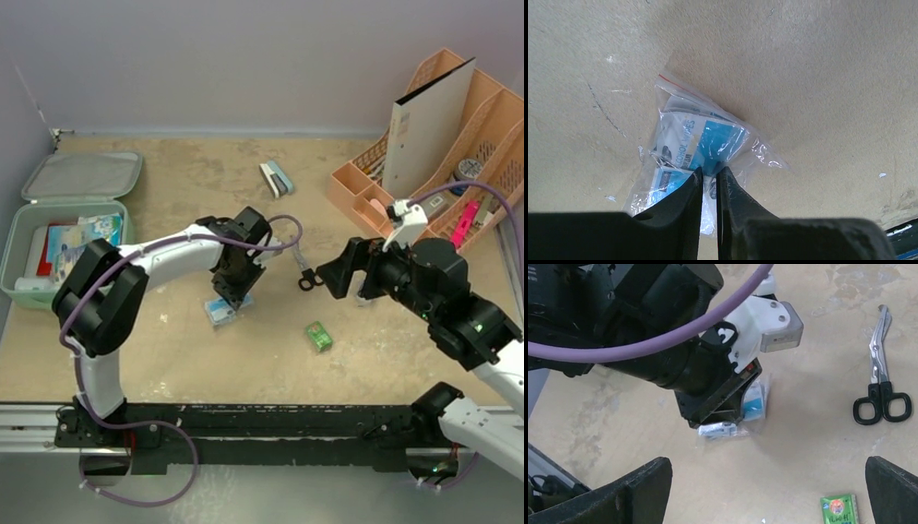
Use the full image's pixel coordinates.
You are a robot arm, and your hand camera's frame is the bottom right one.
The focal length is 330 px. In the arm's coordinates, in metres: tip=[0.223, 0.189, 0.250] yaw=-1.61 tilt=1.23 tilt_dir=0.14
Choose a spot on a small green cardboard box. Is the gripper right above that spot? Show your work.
Small green cardboard box: pixel (841, 522)
Going straight down, the gripper lands at: (870, 500)
Offset right in the picture ≈ -0.028 m
Offset up in the picture ≈ -0.023 m
Picture right, in the arm's axes = (cos(yaw), sin(yaw)) = (cos(-1.61), sin(-1.61)) = (-0.039, -0.999)
Picture up, in the arm's axes = (-sin(yaw), cos(yaw)) = (0.999, -0.039)
Move = offset right * picture right + offset up * picture up = -0.028 * (-0.039, -0.999) + (-0.023) * (0.999, -0.039) = (-0.022, 0.029) m
New position = tip + move = (0.223, 0.189) + (-0.022, 0.029) = (0.201, 0.218) m
Length of the move = sqrt((-0.022)^2 + 0.029^2) = 0.036 m
Lined up (within 0.02 m)? 0.036 >= 0.02, so no
